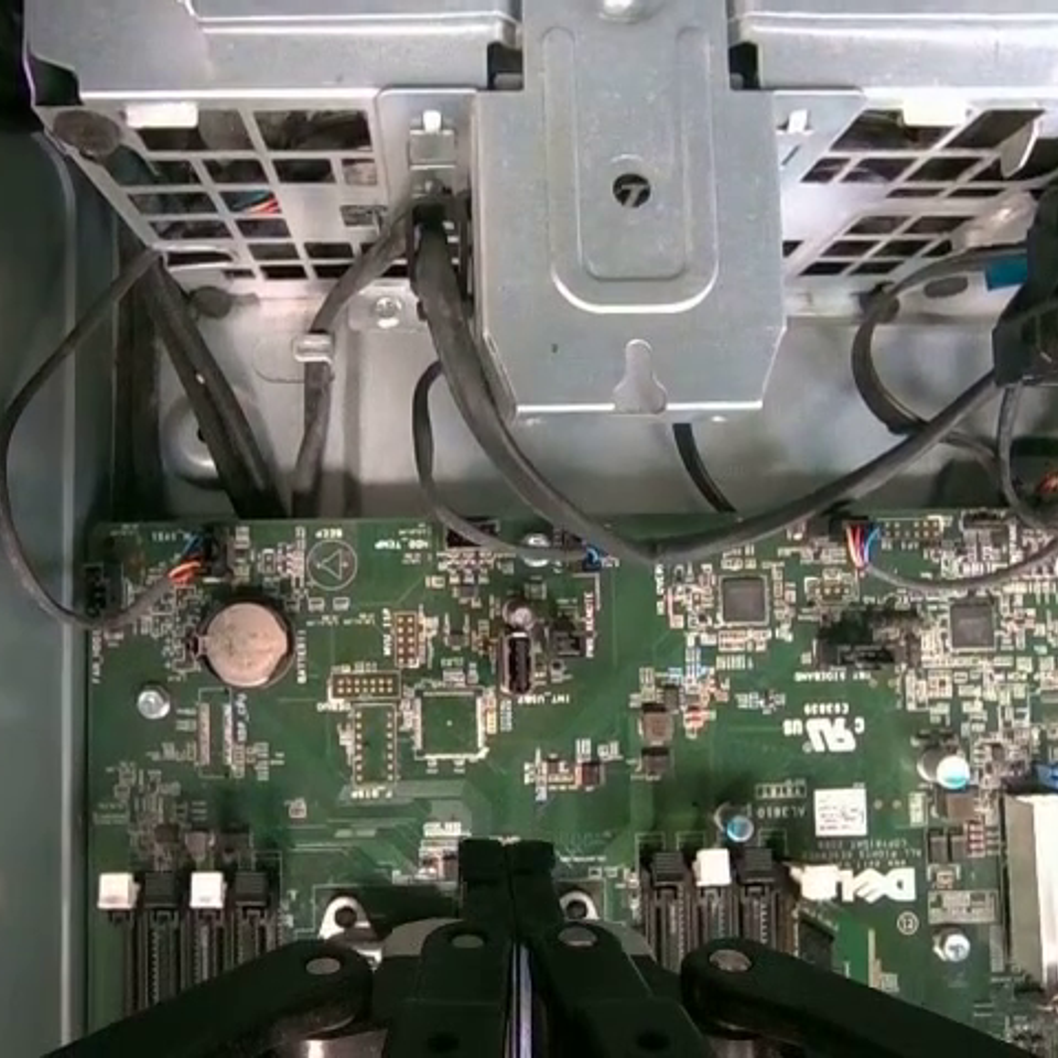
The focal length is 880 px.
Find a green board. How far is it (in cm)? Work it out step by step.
Pixel: (691, 693)
Edge pixels: (89, 768), (1001, 795)
Apparent size = √((1001 - 89)² + (795 - 768)²) = 912 px
True size ≈ 22.5 cm
Distance = focal length · true size / apparent size = 880 · 22.5 / 912 = 21.7 cm
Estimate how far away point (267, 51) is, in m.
0.14
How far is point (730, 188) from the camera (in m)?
0.14
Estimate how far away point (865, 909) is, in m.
0.21
